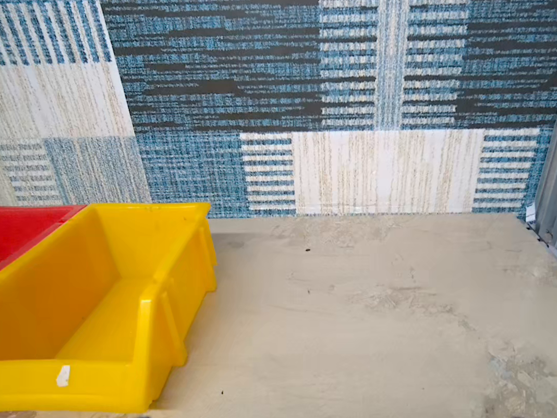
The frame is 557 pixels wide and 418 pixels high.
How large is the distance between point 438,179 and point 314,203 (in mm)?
178

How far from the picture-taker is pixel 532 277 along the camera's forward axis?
32.7cm

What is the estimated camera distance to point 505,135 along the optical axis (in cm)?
43.3

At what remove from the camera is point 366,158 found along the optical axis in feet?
1.567

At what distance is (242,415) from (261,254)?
0.196m

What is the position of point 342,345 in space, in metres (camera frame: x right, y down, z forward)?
(0.055, 0.107, 0.282)

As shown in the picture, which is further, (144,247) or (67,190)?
(67,190)

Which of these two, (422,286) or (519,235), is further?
(519,235)

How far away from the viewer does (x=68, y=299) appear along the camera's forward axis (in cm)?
32.2

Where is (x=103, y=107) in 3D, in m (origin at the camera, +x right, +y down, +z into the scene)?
(-0.221, -0.119, 0.512)

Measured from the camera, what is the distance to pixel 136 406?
0.223 metres

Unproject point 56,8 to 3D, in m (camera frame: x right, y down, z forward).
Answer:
(-0.249, -0.213, 0.474)

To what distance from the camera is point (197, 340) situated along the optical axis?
30.6 cm

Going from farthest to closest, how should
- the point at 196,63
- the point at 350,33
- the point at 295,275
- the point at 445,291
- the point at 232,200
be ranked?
the point at 232,200 > the point at 196,63 > the point at 350,33 > the point at 295,275 > the point at 445,291

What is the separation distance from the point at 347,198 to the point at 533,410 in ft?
1.102

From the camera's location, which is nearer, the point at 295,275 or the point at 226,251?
the point at 295,275

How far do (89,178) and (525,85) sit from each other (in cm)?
59.5

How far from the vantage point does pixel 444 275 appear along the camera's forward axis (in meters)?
0.346

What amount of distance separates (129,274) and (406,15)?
40.7 centimetres

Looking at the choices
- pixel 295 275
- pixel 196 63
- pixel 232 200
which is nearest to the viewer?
pixel 295 275

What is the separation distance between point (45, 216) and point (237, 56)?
0.264 metres

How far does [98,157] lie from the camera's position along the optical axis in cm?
53.9

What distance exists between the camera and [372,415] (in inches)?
8.81
